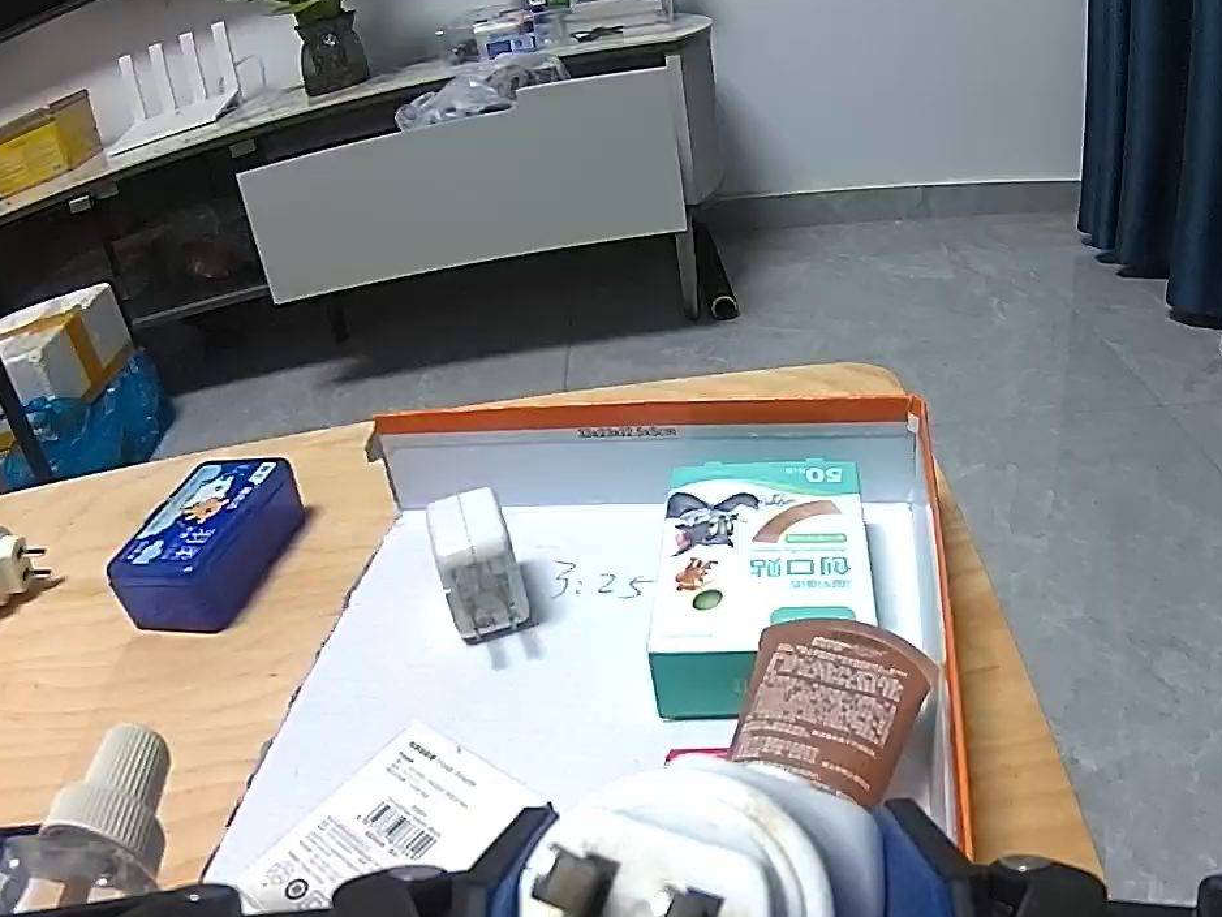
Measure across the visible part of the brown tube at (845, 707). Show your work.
Physical size: about 4.4 cm
Endpoints: (753, 675), (909, 730)
Apparent size = sqrt((909 - 753)^2 + (730 - 675)^2) = 165 px
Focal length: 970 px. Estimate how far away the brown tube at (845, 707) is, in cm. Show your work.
Depth = focal length * physical size / apparent size = 970 * 4.4 / 165 = 25.9 cm
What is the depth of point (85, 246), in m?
1.230
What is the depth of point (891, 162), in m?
1.623
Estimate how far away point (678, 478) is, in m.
0.349
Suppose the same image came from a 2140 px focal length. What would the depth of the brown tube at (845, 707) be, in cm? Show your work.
Depth = focal length * physical size / apparent size = 2140 * 4.4 / 165 = 57.1 cm
